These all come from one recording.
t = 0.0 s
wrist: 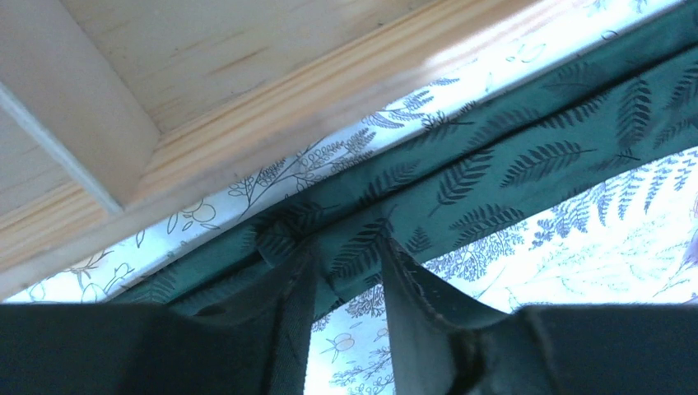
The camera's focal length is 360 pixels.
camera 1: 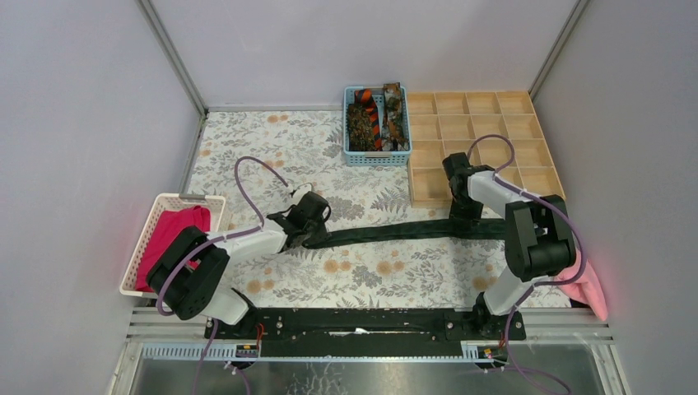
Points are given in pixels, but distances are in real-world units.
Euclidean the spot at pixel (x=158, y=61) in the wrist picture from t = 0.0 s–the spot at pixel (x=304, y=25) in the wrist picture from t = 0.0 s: 4.5 cm.
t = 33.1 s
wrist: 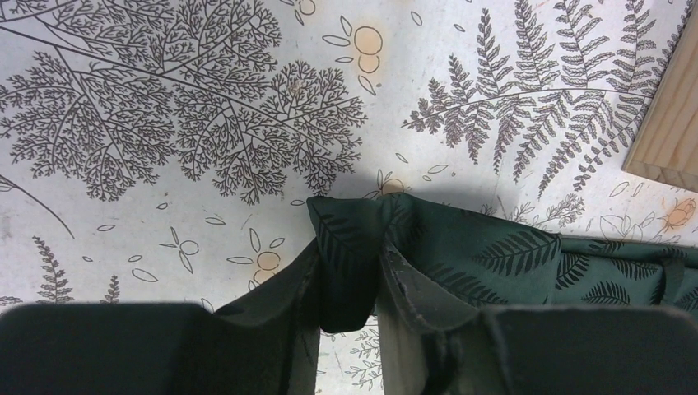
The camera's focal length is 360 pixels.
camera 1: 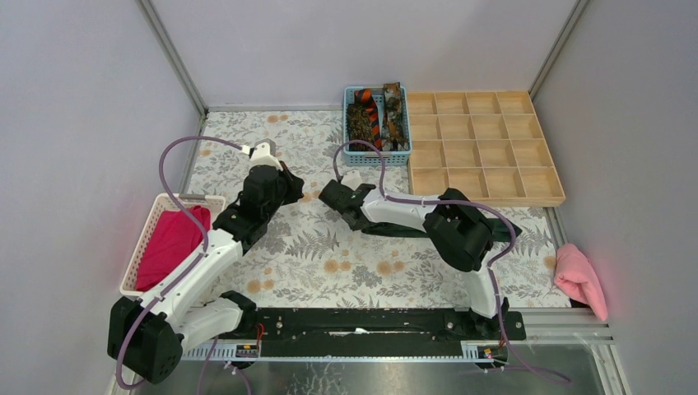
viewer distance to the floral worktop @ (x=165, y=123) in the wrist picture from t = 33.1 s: 12.3 cm.
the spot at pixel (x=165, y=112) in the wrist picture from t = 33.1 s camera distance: 12.2 cm.
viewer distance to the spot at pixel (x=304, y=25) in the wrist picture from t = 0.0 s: 11.1 cm.
